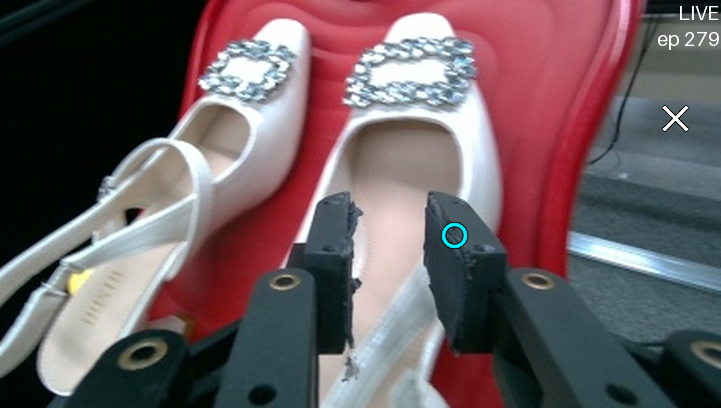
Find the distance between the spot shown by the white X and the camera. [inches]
60.9 in
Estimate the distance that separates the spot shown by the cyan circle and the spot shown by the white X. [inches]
78.7 in
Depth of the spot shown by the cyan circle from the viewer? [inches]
3.3 in
